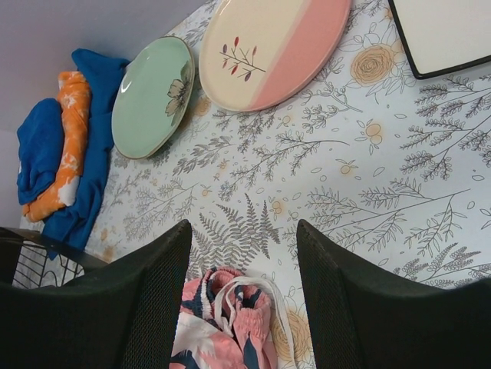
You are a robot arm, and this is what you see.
If the gripper stays where it is, which is farther from its fingertips, the teal plate @ column 154, row 94 or the round cream plate @ column 265, row 49? -> The teal plate.
To widen the gripper's gap from the yellow flower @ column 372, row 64, is a move to the left or to the right needed? -> Left.
Relative to where the teal plate @ column 154, row 94 is, is the yellow flower closer to the lens or farther from it? -> Closer.
